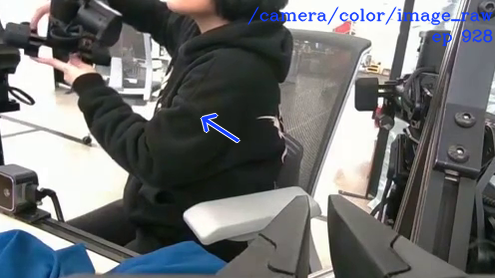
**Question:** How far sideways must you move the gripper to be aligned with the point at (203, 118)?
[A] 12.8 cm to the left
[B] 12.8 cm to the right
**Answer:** A

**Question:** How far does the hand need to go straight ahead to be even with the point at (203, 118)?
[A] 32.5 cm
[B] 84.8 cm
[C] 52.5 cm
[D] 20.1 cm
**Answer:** A

